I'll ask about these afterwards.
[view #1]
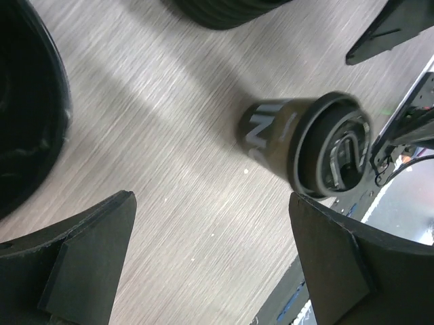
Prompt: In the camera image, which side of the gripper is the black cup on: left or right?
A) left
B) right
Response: B

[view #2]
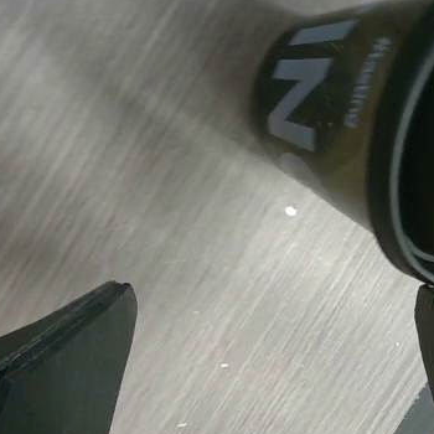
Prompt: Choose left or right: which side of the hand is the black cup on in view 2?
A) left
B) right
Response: B

